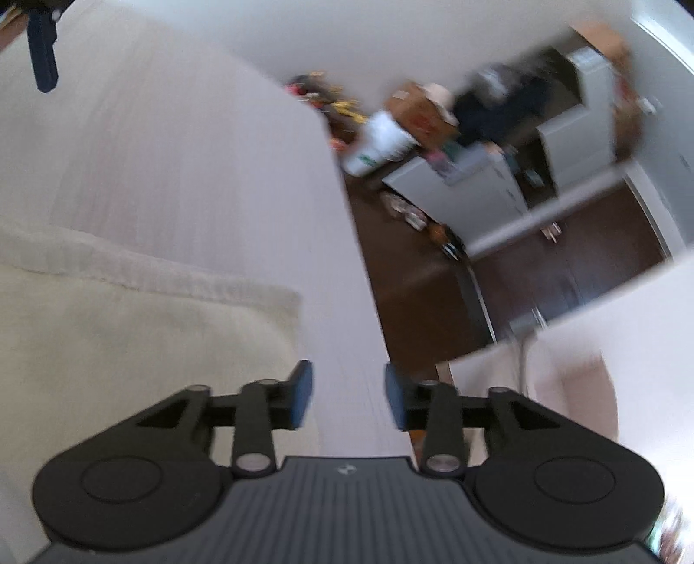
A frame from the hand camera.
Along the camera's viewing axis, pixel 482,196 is 2.36 m out.
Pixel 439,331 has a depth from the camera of 2.04 m.
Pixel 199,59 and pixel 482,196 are 2.54 m apart.
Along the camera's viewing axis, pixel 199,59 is 0.21 m out.
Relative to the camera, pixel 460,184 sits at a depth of 2.18 m.
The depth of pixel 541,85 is 1.58 m.
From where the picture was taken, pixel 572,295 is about 2.51 m away.
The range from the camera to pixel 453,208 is 2.45 m.
